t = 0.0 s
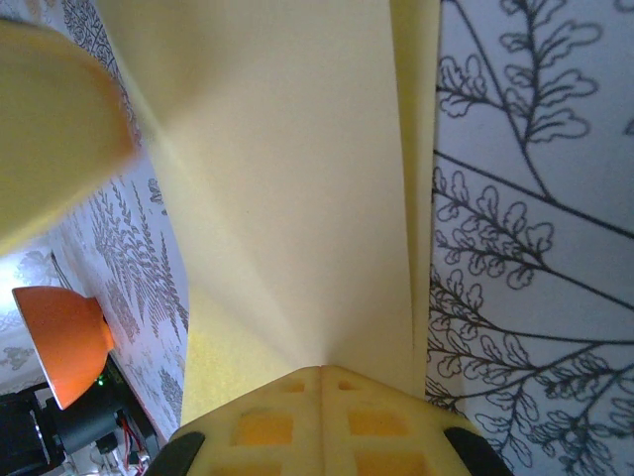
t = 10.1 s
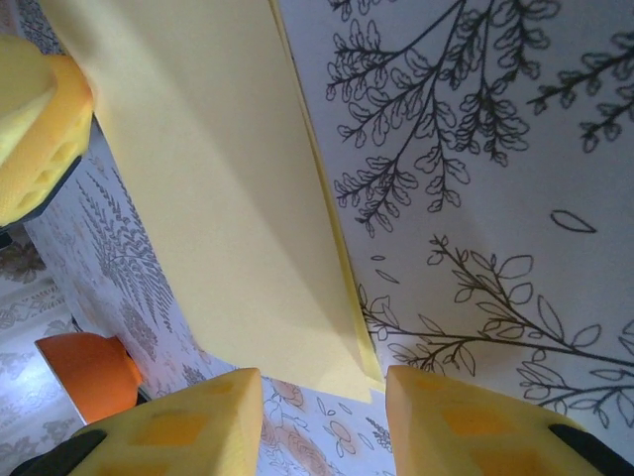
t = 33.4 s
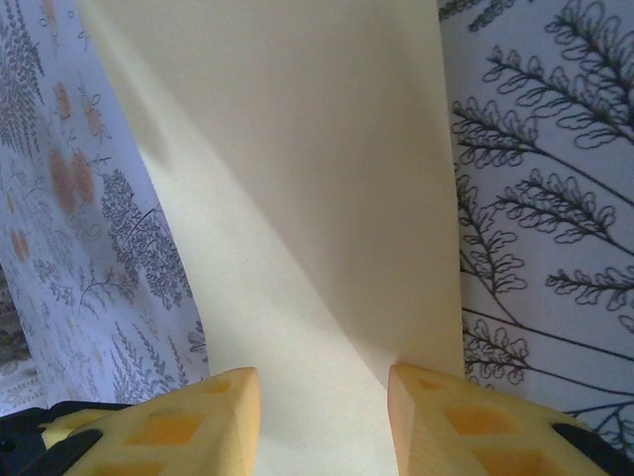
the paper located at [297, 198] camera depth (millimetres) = 100
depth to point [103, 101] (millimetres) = 169
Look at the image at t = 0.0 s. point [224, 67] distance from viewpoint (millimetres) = 84
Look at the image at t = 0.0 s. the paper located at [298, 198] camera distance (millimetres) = 79
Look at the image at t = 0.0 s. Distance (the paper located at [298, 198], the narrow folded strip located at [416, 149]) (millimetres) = 30
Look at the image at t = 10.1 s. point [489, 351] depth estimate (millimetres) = 73
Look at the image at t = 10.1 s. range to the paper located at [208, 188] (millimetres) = 116
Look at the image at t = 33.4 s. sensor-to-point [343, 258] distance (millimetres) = 95
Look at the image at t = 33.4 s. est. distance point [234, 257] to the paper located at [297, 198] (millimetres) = 39
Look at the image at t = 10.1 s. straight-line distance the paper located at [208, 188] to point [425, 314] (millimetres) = 73
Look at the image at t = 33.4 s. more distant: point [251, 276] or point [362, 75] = point [251, 276]
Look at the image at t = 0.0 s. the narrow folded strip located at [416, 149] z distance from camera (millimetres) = 55
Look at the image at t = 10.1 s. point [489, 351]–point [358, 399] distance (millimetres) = 52
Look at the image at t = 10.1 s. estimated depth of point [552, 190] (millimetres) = 53
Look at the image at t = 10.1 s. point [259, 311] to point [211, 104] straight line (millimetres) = 67
